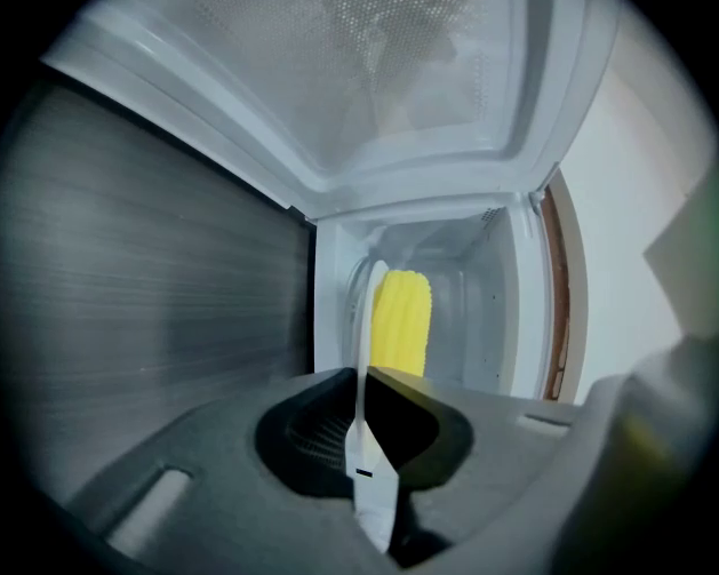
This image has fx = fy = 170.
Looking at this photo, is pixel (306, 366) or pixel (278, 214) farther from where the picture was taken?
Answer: pixel (306, 366)
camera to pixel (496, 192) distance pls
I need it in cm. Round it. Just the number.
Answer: 12
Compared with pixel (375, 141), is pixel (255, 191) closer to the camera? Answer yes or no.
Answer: no
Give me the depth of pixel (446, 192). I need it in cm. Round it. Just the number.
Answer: 13
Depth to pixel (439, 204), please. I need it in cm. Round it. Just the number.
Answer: 15
